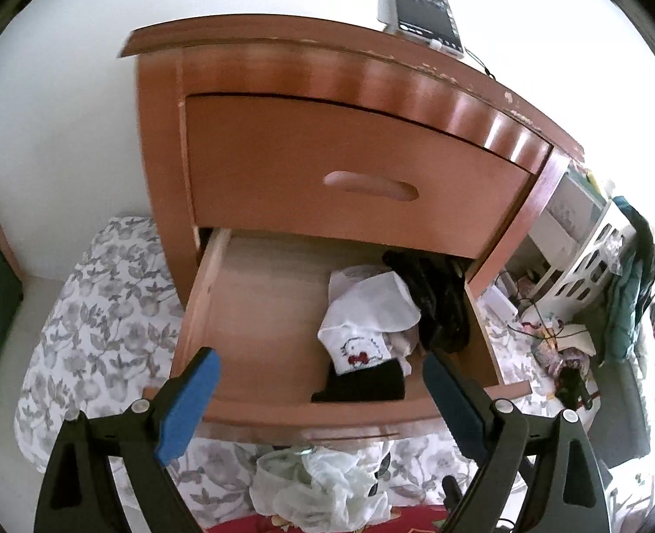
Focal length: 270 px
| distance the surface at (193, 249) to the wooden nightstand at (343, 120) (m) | 0.221 |
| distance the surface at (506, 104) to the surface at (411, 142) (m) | 0.102 |
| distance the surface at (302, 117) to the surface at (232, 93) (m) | 0.065 |
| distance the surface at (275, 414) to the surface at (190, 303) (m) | 0.147 |
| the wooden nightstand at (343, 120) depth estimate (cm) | 20.8 |
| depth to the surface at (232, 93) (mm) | 182 |
